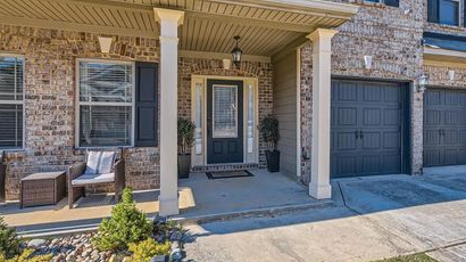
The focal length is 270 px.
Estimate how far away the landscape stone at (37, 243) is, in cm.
316.9
